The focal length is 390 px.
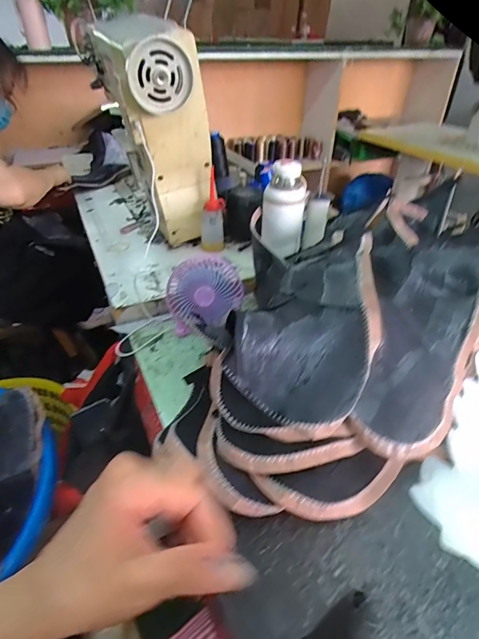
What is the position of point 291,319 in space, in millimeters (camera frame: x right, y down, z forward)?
(65, 0, 484)

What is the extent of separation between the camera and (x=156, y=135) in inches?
29.37

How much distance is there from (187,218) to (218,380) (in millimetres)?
505

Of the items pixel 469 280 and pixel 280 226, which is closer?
pixel 469 280

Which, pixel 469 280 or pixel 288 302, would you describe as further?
pixel 469 280

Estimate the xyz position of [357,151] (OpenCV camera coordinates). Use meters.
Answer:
(0.659, -0.939, 2.183)

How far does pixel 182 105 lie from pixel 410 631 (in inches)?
31.95

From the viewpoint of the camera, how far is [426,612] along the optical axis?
345 millimetres

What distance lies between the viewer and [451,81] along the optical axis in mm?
2205

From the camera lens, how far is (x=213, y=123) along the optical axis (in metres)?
1.983

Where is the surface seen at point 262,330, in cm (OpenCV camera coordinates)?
(2.6, 1.3, 45.6)

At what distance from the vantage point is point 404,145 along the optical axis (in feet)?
6.814

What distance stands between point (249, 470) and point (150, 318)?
0.393 meters

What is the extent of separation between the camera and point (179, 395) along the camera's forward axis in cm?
57.7

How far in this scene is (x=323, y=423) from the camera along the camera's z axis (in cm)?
42.2

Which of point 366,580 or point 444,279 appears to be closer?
point 366,580

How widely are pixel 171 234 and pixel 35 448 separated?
510 millimetres

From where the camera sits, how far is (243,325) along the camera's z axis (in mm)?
442

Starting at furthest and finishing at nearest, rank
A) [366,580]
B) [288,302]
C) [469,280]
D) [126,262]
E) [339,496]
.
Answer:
[126,262] > [469,280] > [288,302] > [339,496] > [366,580]

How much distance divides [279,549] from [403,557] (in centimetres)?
12.2

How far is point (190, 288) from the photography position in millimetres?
669

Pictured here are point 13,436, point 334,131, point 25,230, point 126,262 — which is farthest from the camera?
point 334,131

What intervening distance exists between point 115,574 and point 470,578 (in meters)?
0.354
